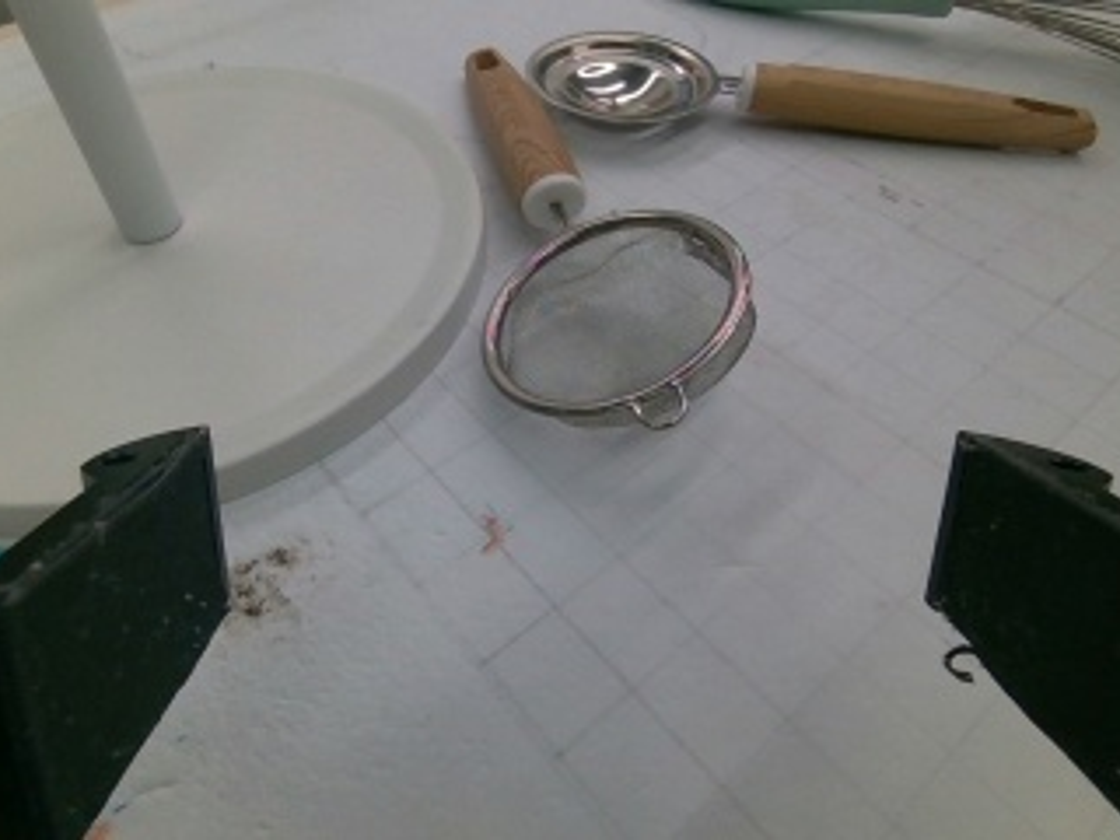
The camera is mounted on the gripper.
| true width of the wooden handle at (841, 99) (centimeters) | 2 |
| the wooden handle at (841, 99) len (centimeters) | 12 |
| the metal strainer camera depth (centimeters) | 22 |
